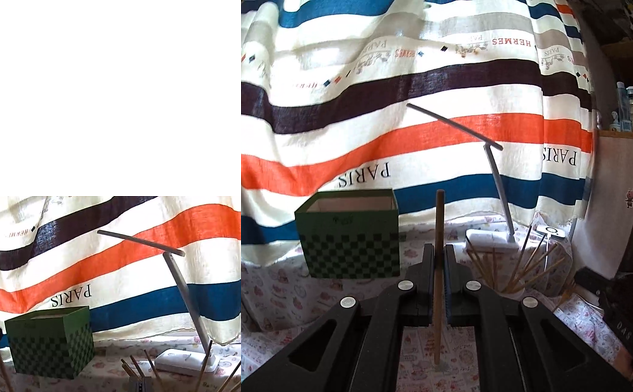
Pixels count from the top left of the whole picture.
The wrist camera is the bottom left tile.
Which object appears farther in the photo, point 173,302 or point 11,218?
point 11,218

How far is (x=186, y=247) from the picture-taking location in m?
0.343

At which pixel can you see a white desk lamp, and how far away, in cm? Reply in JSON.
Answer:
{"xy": [184, 291], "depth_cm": 34.8}

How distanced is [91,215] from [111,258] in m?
0.127

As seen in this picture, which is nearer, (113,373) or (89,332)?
(113,373)

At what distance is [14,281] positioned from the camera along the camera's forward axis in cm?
45.2

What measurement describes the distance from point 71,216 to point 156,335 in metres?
0.352

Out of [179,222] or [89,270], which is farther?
[89,270]

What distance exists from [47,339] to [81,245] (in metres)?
0.244

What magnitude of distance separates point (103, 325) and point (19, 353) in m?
0.225

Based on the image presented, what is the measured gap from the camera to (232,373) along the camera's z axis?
11.91 inches

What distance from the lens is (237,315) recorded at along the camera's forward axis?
0.295 metres

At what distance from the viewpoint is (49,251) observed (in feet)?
1.393

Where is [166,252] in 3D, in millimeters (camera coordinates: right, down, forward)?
(89, -84, 364)

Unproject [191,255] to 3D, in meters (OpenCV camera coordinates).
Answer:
(0.129, -0.076, 0.332)

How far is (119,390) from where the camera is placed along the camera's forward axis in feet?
1.156

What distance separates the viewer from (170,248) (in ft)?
1.170

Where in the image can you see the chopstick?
[11, 387]

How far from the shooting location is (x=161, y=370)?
0.357 metres
